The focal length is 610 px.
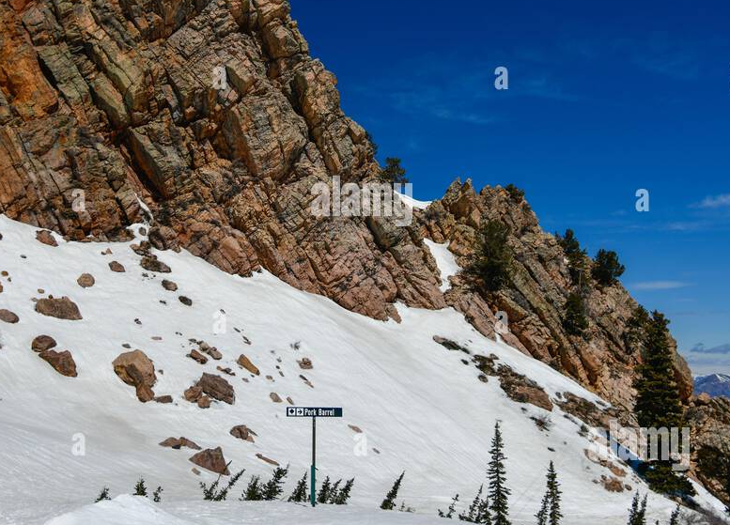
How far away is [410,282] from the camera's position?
6133cm

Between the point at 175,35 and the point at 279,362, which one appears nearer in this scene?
the point at 279,362

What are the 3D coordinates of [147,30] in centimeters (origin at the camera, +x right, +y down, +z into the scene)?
(-1842, -1969, 5148)

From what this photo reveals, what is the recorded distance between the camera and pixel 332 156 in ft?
197

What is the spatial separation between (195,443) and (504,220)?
58.2 metres

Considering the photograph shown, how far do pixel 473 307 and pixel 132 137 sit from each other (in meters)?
35.8

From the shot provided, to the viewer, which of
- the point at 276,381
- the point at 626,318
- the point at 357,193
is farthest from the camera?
the point at 626,318

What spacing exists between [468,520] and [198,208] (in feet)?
126

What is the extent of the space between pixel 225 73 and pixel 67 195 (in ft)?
59.5

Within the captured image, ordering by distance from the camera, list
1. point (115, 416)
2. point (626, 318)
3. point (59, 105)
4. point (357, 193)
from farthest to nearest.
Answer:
1. point (626, 318)
2. point (357, 193)
3. point (59, 105)
4. point (115, 416)

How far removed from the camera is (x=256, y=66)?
56.0m

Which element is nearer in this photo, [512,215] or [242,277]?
[242,277]

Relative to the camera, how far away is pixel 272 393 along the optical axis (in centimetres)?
3454

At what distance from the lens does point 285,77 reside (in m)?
58.7

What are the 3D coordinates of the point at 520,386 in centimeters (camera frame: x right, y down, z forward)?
(1281, 1017, 5088)

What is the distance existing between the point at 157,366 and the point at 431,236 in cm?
4685

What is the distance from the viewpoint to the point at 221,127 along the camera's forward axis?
53.8 meters

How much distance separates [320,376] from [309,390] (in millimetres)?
2483

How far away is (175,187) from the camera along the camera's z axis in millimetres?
49449

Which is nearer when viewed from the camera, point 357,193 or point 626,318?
point 357,193

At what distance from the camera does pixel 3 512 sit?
14.4m

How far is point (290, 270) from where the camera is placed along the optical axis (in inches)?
2077

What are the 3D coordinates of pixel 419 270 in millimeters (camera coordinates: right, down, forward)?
(5501, 836, 62268)
